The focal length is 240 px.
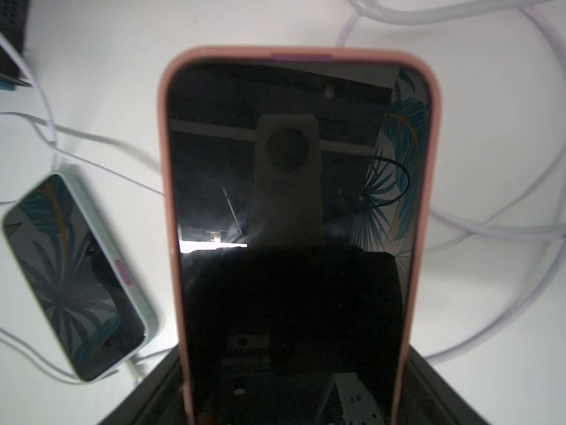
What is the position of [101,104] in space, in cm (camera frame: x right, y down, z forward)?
(-15.3, -8.5, 20.6)

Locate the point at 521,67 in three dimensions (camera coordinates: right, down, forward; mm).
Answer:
(164, -92, 156)

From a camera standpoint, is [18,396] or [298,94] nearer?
[298,94]

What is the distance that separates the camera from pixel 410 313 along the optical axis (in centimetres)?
6.9

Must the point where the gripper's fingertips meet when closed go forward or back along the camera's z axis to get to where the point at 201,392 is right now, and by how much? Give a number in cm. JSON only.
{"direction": "back", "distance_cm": 2.4}

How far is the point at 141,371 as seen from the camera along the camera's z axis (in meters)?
0.194

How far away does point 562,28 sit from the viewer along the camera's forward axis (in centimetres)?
15.2

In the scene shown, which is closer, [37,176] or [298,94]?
[298,94]

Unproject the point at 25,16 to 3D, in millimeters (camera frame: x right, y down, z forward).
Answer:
(-227, -161, 217)

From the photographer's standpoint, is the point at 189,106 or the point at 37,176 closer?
the point at 189,106

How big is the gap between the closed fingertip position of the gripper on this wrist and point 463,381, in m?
0.143

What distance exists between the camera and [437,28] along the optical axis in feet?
0.540

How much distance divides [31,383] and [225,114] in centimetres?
29.2

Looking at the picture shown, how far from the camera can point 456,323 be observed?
0.157 metres

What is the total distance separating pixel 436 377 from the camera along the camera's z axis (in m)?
0.060

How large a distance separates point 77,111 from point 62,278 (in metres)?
0.131

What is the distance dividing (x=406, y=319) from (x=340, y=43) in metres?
0.182

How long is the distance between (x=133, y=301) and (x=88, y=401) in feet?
0.301

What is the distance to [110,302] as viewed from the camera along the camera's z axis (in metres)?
0.189

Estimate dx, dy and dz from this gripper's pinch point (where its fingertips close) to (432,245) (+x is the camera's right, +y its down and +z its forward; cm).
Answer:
(9.9, -2.9, 6.5)

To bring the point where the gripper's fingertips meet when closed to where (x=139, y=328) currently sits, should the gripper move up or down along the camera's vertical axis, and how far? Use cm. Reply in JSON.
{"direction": "down", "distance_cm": 3.2}

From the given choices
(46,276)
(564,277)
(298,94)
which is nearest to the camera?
(298,94)

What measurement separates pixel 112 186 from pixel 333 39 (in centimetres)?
20.8

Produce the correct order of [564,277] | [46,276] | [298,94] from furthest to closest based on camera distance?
[46,276], [564,277], [298,94]

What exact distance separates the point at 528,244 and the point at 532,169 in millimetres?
47

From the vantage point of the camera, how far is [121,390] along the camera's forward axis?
194 millimetres

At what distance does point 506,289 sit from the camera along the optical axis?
15.3 centimetres
